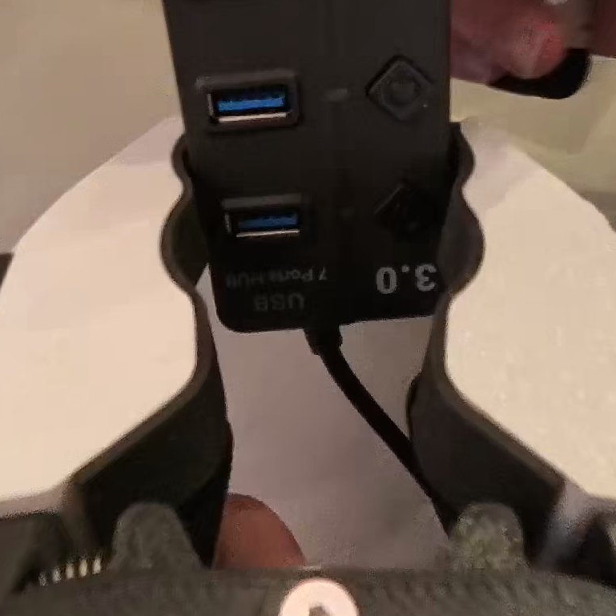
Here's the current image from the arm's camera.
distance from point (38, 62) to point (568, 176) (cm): 22
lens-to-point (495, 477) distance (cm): 7
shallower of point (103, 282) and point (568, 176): point (103, 282)
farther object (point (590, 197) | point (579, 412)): point (590, 197)
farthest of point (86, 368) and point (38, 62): point (38, 62)
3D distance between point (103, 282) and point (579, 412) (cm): 6
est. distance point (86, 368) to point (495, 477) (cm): 5
